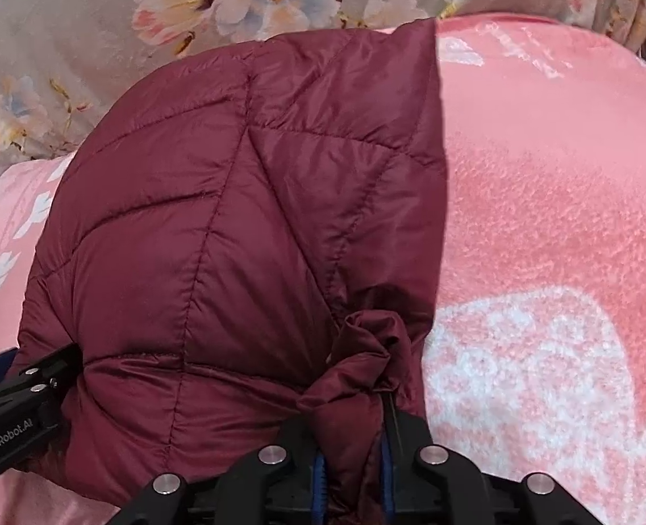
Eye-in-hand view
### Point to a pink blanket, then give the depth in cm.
(609, 282), 12.7 cm

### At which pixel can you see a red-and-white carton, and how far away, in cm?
I'd need a view that shows the red-and-white carton, and this one doesn't.

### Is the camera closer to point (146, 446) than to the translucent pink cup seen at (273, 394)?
No translucent pink cup in view, so I can't say.

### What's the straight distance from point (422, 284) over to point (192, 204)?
8.7 cm

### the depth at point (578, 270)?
13.7 cm

